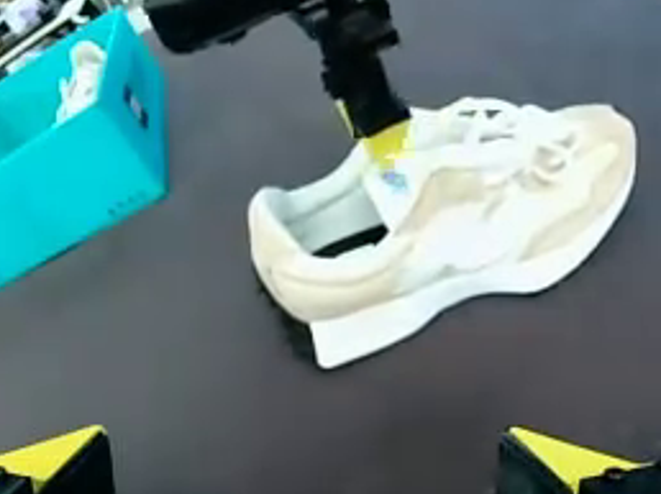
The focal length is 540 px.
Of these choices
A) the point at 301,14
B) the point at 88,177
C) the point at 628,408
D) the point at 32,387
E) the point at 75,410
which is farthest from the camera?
the point at 88,177

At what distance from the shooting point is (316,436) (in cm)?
33.8

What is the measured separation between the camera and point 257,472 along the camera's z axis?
1.094 ft

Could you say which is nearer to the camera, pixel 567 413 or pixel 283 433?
pixel 567 413

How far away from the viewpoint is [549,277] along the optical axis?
338 mm

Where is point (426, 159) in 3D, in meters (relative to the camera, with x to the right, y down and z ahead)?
(0.055, -0.049, 0.302)

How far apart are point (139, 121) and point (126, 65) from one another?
10.7 centimetres

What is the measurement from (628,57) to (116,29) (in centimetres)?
63.6

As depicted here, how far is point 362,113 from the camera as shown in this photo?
0.28 m

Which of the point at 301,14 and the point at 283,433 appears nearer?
the point at 301,14

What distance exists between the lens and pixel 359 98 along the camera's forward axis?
276mm

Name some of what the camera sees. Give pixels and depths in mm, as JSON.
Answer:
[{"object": "shoe", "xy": [477, 223], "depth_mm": 315}]

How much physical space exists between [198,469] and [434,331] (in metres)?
0.19

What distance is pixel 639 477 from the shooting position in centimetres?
7.3

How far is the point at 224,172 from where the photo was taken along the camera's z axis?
22.50 inches

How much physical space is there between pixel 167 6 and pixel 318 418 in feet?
0.87

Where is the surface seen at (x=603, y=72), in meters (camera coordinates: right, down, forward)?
(0.271, -0.169, 0.468)

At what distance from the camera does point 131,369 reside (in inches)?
16.88
